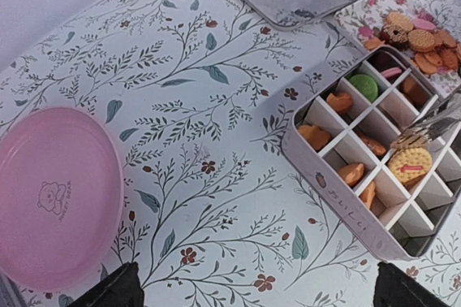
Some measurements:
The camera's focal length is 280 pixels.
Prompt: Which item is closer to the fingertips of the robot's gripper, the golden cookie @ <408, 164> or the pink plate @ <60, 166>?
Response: The golden cookie

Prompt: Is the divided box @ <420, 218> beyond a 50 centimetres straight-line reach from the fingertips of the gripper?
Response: No

